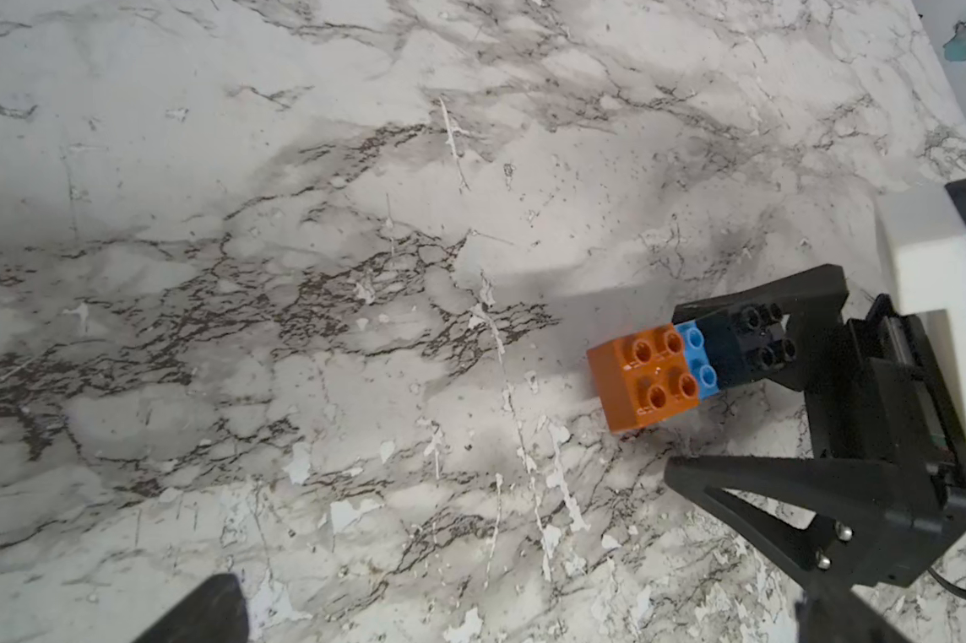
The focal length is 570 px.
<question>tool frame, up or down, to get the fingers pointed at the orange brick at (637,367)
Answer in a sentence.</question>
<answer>To aim directly at the orange brick at (637,367), the end effector must shift, in its own frame, down.</answer>
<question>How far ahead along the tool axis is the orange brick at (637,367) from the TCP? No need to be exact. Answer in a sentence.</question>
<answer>The forward distance from the fingertips along the gripper's pointing direction to the orange brick at (637,367) is 12 cm.</answer>
